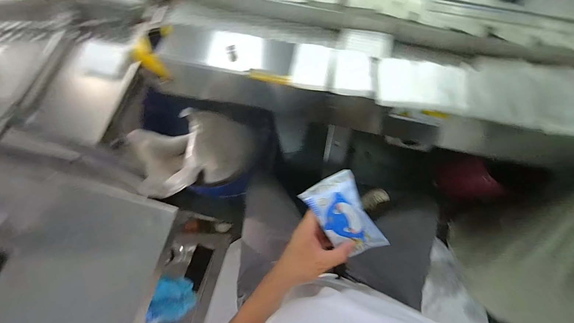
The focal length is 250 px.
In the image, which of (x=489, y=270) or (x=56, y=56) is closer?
(x=56, y=56)

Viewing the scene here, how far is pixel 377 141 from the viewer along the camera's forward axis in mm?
1329

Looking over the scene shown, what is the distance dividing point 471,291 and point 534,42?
1.10 m

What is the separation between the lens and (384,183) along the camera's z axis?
54.23 inches

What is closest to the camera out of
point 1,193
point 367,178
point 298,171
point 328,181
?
point 328,181

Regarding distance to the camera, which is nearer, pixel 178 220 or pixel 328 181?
pixel 328 181

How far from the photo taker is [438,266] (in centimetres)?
124.1

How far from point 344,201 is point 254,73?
1.029ft

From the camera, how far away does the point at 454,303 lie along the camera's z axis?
3.884ft

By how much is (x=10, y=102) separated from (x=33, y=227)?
0.27 m

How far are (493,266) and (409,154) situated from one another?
548mm

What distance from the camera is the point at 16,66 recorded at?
0.56 metres

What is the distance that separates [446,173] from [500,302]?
1.761 ft

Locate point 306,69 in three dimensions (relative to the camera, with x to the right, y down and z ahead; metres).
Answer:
(0.039, -0.184, 0.501)

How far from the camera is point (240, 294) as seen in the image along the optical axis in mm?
611

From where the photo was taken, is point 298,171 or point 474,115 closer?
point 474,115

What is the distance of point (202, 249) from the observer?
96.4 centimetres

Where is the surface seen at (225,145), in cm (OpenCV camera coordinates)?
(-22.9, -5.8, 93.3)

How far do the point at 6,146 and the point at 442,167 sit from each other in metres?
1.41

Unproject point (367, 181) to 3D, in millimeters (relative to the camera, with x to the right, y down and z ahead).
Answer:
(464, 117, 1434)

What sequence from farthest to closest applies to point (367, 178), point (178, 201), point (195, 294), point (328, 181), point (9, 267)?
point (367, 178), point (178, 201), point (195, 294), point (9, 267), point (328, 181)

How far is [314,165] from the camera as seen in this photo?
1243 mm

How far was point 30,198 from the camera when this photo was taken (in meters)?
0.49
